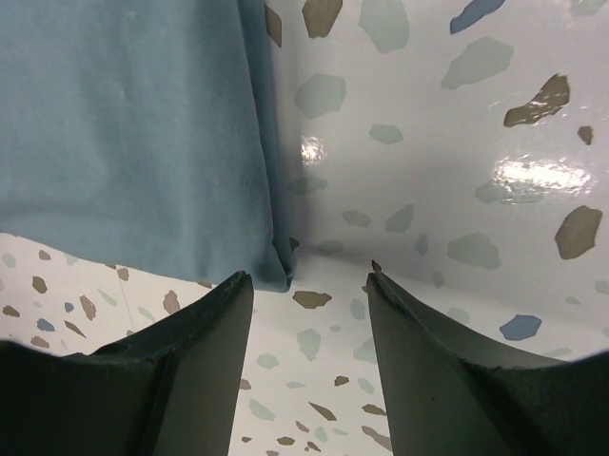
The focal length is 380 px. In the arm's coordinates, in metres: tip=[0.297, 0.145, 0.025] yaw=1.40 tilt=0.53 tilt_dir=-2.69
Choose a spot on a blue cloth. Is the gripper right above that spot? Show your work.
Blue cloth: at (140, 152)
Spot straight below the gripper: (322, 257)
Offset right in the image ≈ -0.077 m
Offset up in the image ≈ 0.044 m
Image right, in the arm's axes = (cos(yaw), sin(yaw)) = (cos(1.40), sin(1.40)) = (0.170, 0.985)
Image up, in the arm's axes = (-sin(yaw), cos(yaw)) = (-0.985, 0.170)
Move = offset right × image right + offset up × image up = -0.077 × (0.170, 0.985) + 0.044 × (-0.985, 0.170) = (-0.056, -0.068) m
New position = tip + move = (0.297, 0.145) + (-0.056, -0.068) = (0.241, 0.077) m
Distance to move = √((-0.056)² + (-0.068)²) = 0.088 m
Lined up (within 0.02 m)? 0.088 ≥ 0.02, so no
